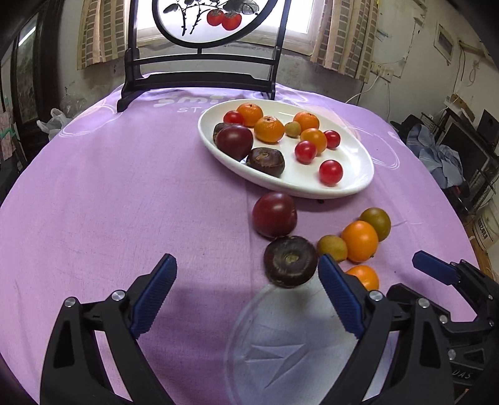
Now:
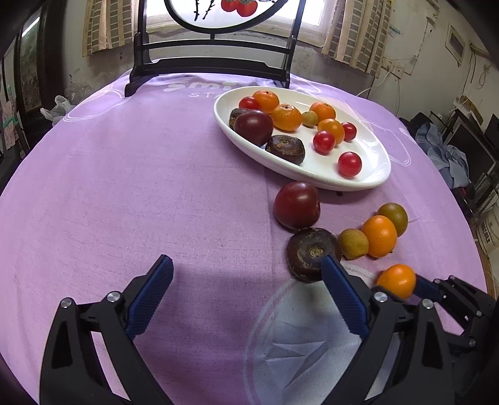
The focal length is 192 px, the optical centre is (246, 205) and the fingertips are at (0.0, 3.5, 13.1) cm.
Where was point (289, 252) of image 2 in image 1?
[265, 260]
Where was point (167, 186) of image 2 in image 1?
[155, 200]
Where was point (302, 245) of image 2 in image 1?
[277, 252]
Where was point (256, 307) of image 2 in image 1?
[235, 311]
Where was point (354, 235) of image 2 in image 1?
[331, 241]
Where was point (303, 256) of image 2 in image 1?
[278, 263]
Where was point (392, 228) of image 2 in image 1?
[373, 233]
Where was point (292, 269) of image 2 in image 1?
[269, 275]
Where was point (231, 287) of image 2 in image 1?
[212, 292]
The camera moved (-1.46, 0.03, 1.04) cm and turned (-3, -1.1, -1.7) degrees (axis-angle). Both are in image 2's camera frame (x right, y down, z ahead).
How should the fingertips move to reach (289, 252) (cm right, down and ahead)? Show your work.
Match in image 1: (265, 260)
Lens distortion: small
Without the rotation = (265, 260) rotated by (3, 1.1, 1.7) degrees = (267, 250)
Shift in x = 267 − 289 = -22 px
Pixels from centre = 267 − 246 = 21 px
Depth = (focal length × move right − pixels from centre × move ahead) / shift = (192 × (-1.46) − 21 × 1.04) / (-22) = (-280.32 − 21.84) / (-22) = -302.16 / (-22) = 13.7 cm
Right of the camera = (x − centre x) × depth / focal length = (289 − 246) × 13.7 / 192 = 3.1 cm
Down from the camera = (y − centre y) × depth / focal length = (252 − 205) × 13.7 / 192 = 3.4 cm
Offset = (right, down, depth) − fingertips = (3.1, 3.4, 13.7) − (0.0, 3.5, 13.1) = (3.1, -0.1, 0.6) cm
Between the fingers? maybe
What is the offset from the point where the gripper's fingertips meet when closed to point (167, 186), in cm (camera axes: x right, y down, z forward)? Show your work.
Match in image 1: (155, 200)
Lens distortion: small
Without the rotation = (155, 200) rotated by (3, 1.1, 1.7) degrees = (160, 187)
Shift in x = 160 − 167 = -7 px, too small to triangulate
Depth by eye ≈ 16.7 cm
Right of the camera ≈ -7.3 cm
Down from the camera ≈ -1.7 cm
Offset = (right, down, depth) − fingertips = (-7.3, -1.7, 16.7) − (0.0, 3.5, 13.1) = (-7.3, -5.2, 3.6) cm
Between the fingers? no
